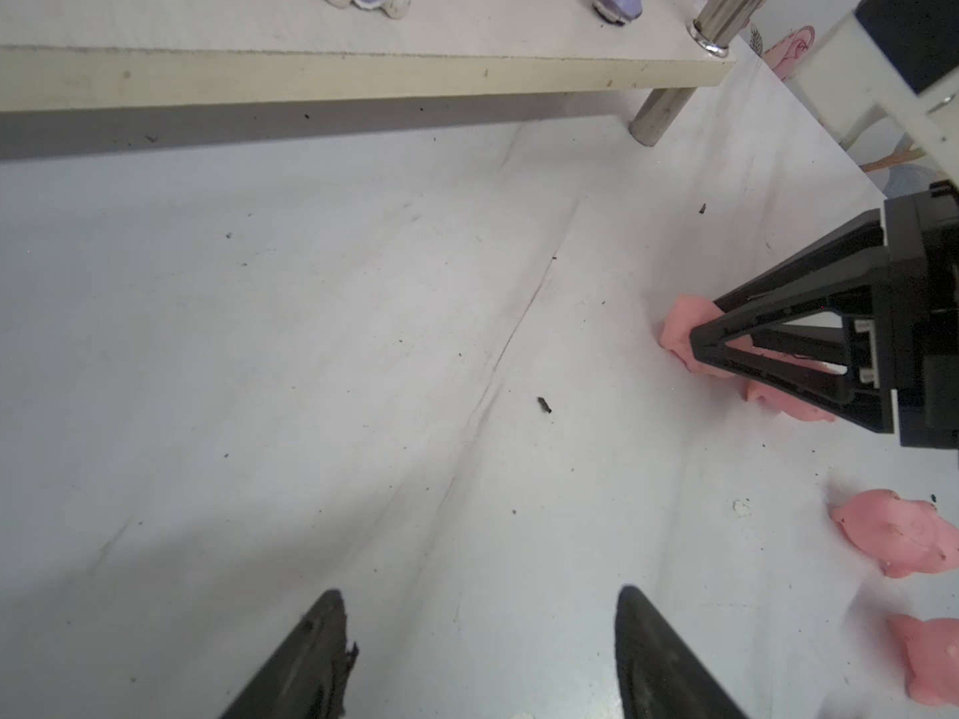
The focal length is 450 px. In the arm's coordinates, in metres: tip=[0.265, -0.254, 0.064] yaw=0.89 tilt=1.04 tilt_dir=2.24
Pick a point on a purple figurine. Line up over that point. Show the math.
Purple figurine: at (624, 5)
Going straight down, the gripper lands at: (414, 627)
Gap right in the picture ~ 0.069 m
Gap up in the picture ~ 0.253 m
Picture right, in the arm's axes = (cos(yaw), sin(yaw)) = (cos(0.89), sin(0.89)) = (0.629, 0.777)
Picture up, in the arm's axes = (-sin(yaw), cos(yaw)) = (-0.777, 0.629)
Move = gap right * picture right + gap up * picture up = 0.069 * (0.629, 0.777) + 0.253 * (-0.777, 0.629) = (-0.153, 0.213) m
Goal = tip + move = (0.265, -0.254) + (-0.153, 0.213) = (0.112, -0.041) m
Length of the move = sqrt((-0.153)**2 + 0.213**2) = 0.262 m
Lined up before the move (within 0.02 m)? 0.262 >= 0.02, so no
